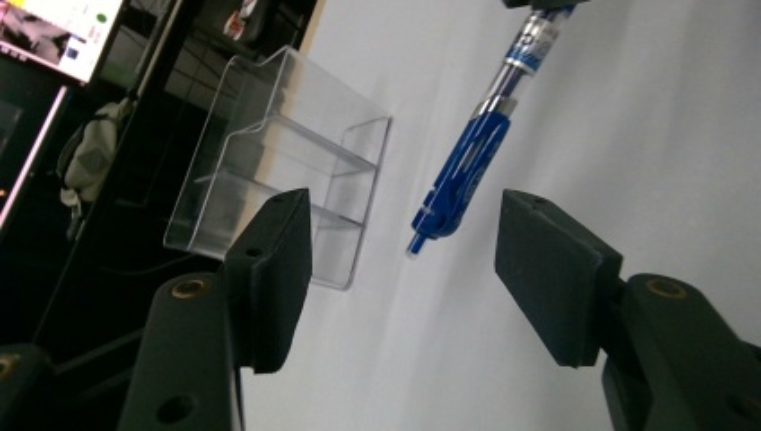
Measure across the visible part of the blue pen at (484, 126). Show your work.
Actual size: about 1.2 cm
Edge pixels: (471, 119), (503, 136)
Size in pixels = sqrt((503 - 471)^2 + (136 - 119)^2) = 36 px
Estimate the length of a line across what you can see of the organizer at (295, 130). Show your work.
Actual size: about 11.5 cm
Edge pixels: (200, 140), (374, 183)
Size in pixels = sqrt((374 - 200)^2 + (183 - 140)^2) = 179 px
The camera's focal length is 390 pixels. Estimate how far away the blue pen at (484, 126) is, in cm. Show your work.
Depth = focal length * actual size / size in pixels = 390 * 1.2 / 36 = 13.0 cm
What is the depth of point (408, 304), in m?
0.210
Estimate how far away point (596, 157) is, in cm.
16.1
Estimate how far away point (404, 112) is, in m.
0.270
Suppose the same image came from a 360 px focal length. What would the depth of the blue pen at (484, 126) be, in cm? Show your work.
Depth = focal length * actual size / size in pixels = 360 * 1.2 / 36 = 12.0 cm
